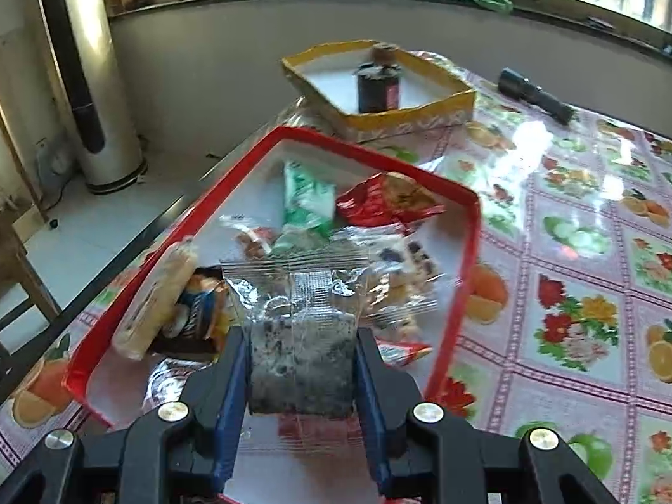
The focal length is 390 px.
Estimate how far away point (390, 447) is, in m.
0.070
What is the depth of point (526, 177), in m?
0.418
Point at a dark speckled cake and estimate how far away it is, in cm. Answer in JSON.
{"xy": [299, 367], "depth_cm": 10.5}
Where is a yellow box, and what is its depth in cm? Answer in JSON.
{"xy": [407, 120], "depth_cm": 41.8}
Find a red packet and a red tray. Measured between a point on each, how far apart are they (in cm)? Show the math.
Red packet: pixel (388, 199), depth: about 28.7 cm
Red tray: pixel (467, 278), depth: about 25.8 cm
Difference across the image: about 7.8 cm
Depth difference = 28.7 - 25.8 = 2.9 cm
Total distance = sqrt(difference across the image^2 + depth difference^2) = sqrt(7.8^2 + 2.9^2) = 8.3 cm
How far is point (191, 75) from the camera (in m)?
1.703
